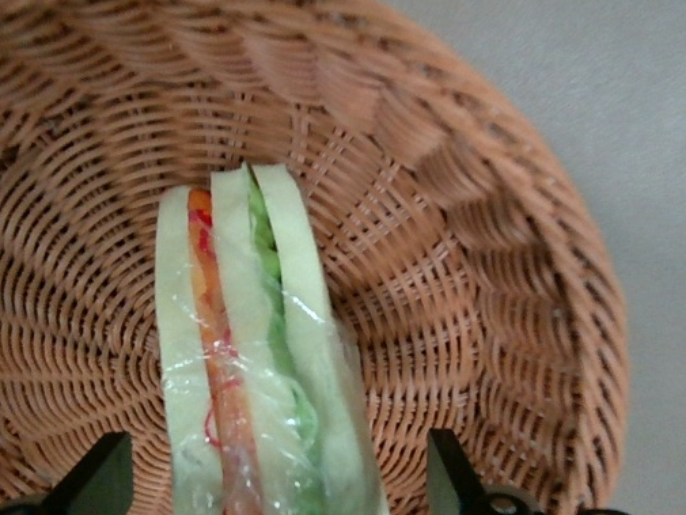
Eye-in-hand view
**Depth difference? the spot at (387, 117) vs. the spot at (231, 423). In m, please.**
0.023m.

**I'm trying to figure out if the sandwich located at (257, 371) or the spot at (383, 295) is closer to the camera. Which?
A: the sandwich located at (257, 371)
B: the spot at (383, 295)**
A

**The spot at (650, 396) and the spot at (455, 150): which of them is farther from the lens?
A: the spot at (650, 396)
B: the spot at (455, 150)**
A

